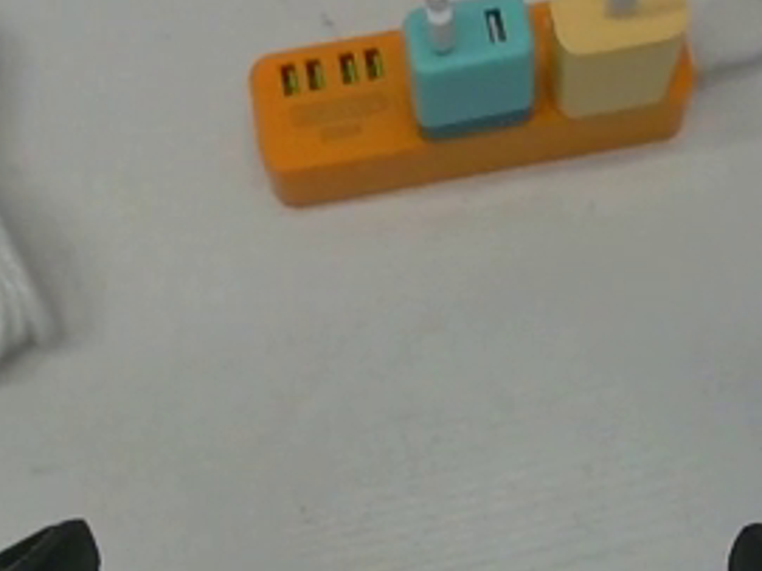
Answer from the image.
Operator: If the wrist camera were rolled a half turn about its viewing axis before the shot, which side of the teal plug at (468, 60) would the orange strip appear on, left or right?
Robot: right
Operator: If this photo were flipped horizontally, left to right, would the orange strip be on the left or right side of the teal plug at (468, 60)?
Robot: right
